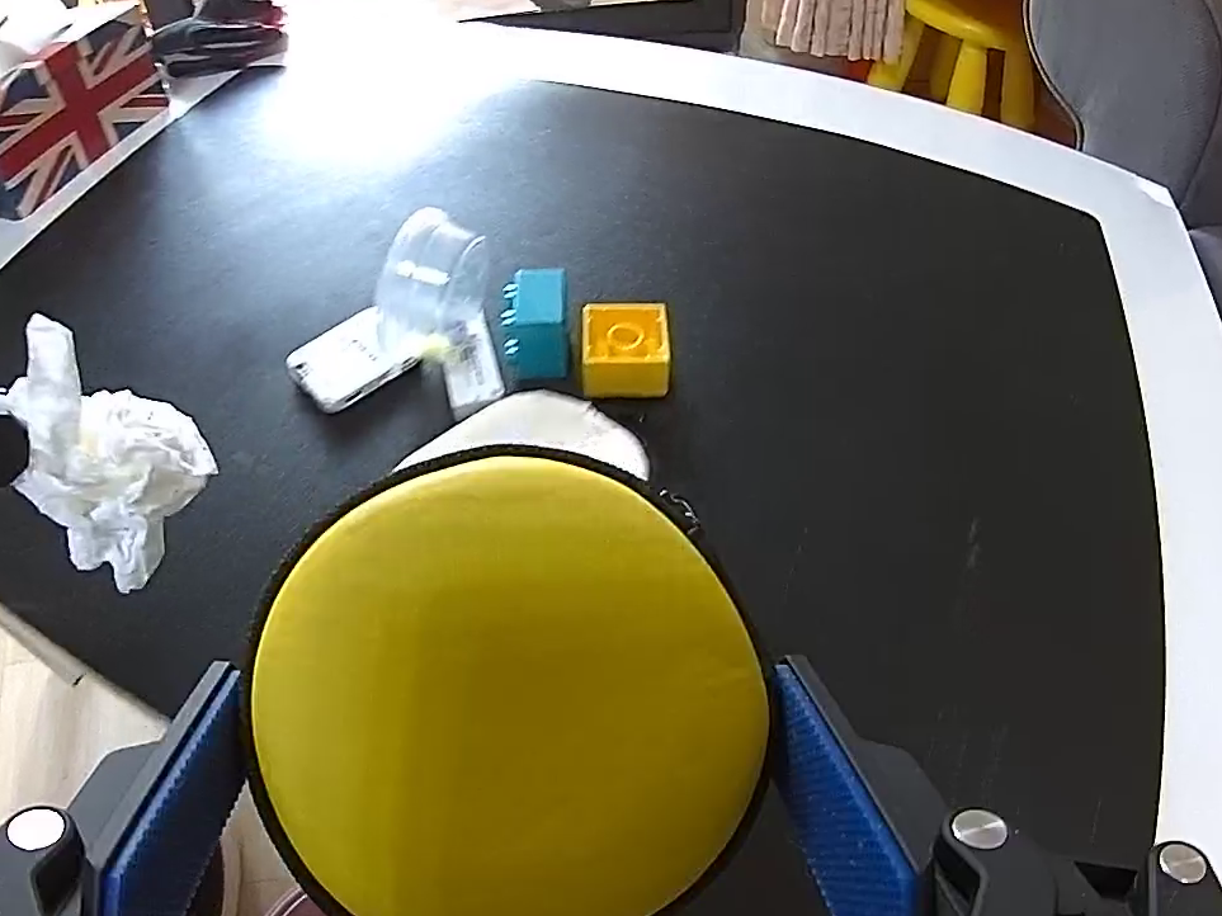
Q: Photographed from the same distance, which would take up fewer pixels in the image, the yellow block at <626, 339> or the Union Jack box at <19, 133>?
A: The yellow block.
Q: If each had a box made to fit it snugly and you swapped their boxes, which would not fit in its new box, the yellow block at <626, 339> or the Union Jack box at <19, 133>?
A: The Union Jack box.
